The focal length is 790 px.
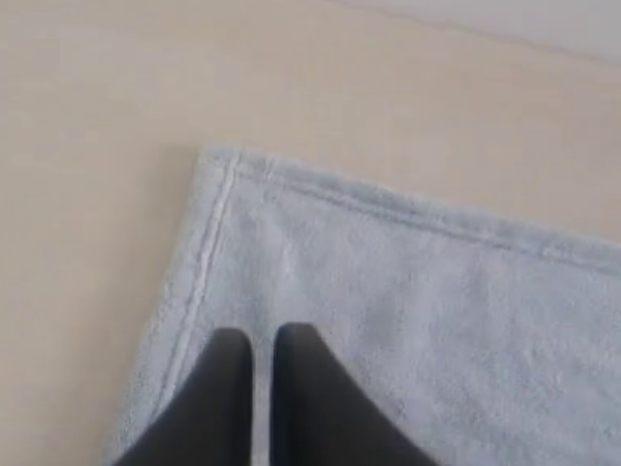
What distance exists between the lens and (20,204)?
44.8 cm

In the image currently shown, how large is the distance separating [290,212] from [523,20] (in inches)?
11.65

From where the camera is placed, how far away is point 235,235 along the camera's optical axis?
1.506 ft

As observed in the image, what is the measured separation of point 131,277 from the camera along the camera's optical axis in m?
0.429

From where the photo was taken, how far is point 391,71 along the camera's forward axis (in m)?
0.604

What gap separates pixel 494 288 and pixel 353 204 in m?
0.097

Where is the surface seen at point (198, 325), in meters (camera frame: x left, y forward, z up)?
(0.059, 0.413, -0.048)

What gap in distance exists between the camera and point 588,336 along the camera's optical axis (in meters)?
0.459

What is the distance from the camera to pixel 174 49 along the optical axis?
1.890 feet

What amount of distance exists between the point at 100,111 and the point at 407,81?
9.09 inches

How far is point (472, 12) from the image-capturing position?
650mm

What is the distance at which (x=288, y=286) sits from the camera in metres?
0.442

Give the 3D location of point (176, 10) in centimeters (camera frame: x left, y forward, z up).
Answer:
(10.5, 61.0, 17.4)

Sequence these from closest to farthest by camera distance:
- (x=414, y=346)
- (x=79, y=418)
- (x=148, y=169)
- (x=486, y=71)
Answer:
(x=79, y=418) → (x=414, y=346) → (x=148, y=169) → (x=486, y=71)

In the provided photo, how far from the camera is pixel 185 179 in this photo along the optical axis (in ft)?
1.595

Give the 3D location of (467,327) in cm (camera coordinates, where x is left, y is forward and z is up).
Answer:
(-8.6, 44.6, -5.2)

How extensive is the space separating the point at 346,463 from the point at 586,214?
0.487m

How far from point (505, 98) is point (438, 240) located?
0.568 feet

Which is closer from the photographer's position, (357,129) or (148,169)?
(148,169)

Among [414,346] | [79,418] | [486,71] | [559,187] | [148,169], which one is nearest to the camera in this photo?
[79,418]

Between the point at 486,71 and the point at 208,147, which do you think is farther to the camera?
the point at 486,71

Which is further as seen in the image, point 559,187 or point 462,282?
point 559,187

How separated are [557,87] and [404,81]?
12.4 centimetres
